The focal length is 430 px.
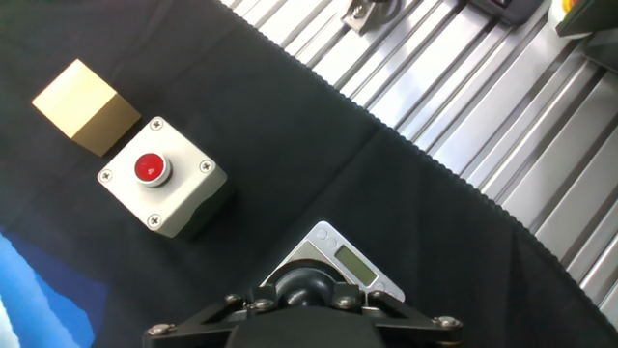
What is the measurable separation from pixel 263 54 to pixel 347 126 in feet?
0.38

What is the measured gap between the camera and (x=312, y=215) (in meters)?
0.41

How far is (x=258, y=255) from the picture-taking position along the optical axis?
1.333 ft

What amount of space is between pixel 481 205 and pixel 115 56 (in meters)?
0.39

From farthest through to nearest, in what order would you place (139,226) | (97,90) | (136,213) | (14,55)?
1. (14,55)
2. (139,226)
3. (97,90)
4. (136,213)

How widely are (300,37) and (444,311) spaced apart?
0.30 meters

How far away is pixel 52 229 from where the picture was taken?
411 millimetres

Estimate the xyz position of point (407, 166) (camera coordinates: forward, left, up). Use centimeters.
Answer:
(42.4, -9.2, 0.3)

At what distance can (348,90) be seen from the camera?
443mm

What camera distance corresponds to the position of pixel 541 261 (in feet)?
1.32

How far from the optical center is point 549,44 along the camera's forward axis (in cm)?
45.4

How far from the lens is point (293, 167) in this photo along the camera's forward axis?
42.5 cm

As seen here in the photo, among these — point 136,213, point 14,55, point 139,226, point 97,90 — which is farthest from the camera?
point 14,55

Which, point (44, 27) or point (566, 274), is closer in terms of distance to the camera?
point (566, 274)

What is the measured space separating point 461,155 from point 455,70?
9.0cm

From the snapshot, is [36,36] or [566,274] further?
[36,36]

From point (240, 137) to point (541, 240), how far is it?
0.30 m

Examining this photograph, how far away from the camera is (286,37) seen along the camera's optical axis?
456mm

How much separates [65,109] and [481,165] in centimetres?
38.4

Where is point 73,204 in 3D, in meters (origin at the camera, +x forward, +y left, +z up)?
(0.416, 0.226, -0.033)

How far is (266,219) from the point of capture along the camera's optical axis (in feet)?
1.36

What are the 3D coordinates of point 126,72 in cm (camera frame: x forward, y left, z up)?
(44.6, 18.8, 10.0)

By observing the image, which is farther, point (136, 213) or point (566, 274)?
point (566, 274)
